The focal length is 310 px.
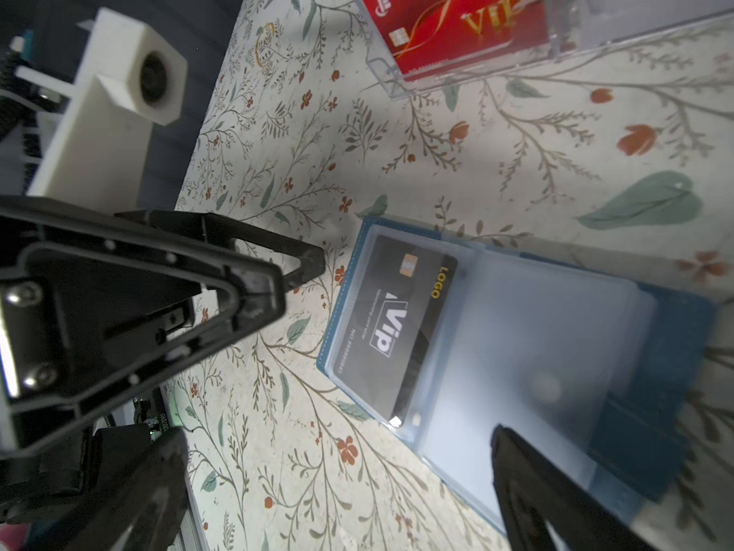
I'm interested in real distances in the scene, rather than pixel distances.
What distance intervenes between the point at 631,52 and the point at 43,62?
0.774ft

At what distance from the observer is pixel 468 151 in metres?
0.17

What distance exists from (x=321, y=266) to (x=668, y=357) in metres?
0.15

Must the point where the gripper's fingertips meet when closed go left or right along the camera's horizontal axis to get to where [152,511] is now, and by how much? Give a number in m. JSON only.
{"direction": "left", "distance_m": 0.042}

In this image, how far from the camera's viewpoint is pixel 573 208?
0.14 meters

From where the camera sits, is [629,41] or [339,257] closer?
[629,41]

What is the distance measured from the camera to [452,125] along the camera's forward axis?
0.598 ft

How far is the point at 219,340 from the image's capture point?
8.8cm

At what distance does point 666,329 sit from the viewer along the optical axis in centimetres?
11.0

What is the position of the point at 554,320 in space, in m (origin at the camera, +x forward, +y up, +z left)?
(0.122, -0.016, -0.069)

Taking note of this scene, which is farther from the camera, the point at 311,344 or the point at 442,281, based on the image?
the point at 311,344

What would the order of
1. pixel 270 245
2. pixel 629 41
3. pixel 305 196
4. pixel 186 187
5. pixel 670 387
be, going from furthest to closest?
pixel 186 187 > pixel 305 196 > pixel 270 245 > pixel 629 41 > pixel 670 387

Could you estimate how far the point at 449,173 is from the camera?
17.8 centimetres

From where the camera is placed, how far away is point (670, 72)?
0.414 ft

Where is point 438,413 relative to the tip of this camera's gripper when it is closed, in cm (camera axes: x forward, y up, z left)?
(5.2, -1.1, -4.2)

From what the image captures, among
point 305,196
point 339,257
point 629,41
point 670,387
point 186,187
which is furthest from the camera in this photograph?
point 186,187

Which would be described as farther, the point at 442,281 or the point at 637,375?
the point at 442,281

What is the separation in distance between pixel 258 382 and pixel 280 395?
34 millimetres

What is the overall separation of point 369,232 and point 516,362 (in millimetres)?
105

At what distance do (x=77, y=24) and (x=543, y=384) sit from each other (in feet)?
0.72

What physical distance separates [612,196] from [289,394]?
220mm

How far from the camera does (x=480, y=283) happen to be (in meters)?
0.14

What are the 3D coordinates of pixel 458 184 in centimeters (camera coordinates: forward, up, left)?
(17.4, 4.7, -4.9)

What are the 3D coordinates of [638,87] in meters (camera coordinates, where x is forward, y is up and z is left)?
(0.131, 0.070, -0.107)

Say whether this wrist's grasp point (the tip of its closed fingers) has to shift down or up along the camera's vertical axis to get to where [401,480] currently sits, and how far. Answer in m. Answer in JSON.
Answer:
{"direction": "down", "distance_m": 0.052}

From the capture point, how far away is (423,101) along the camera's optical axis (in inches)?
7.82

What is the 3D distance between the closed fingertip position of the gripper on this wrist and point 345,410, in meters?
0.11
